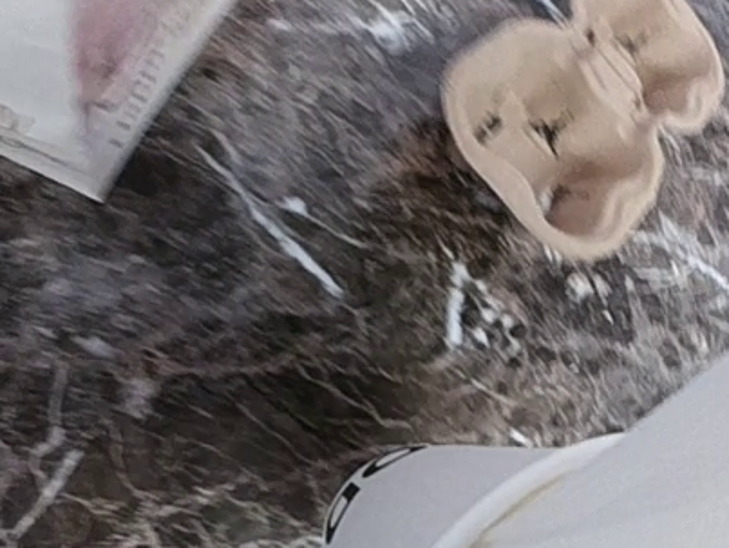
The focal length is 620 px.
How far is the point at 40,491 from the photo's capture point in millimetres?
201

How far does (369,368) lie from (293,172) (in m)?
0.089

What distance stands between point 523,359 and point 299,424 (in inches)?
4.24

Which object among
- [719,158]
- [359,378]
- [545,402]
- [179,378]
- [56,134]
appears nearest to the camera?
[56,134]

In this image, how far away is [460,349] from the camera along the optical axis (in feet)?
0.878

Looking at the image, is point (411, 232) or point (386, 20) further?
point (386, 20)

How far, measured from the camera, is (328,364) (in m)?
0.248

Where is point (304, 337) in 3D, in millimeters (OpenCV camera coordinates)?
(-24, 25, 248)

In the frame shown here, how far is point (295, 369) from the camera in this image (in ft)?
0.799

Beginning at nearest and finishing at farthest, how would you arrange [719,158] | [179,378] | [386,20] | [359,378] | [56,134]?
[56,134] < [179,378] < [359,378] < [386,20] < [719,158]

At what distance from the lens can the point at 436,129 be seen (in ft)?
0.961

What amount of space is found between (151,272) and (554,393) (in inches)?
7.34

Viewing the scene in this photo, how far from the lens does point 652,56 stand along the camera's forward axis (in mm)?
343

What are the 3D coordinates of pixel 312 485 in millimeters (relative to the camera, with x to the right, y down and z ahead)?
(-21, 83, 234)

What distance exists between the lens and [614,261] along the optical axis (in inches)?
12.12

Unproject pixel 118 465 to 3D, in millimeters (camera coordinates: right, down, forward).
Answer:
(-93, 70, 213)

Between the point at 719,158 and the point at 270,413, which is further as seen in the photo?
the point at 719,158

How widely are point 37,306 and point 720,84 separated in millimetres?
373

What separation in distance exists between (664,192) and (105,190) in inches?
11.68

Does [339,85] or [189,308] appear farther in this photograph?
[339,85]

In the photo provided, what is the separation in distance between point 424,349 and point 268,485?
0.284ft

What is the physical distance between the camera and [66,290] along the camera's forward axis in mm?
224

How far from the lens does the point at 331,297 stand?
256 millimetres
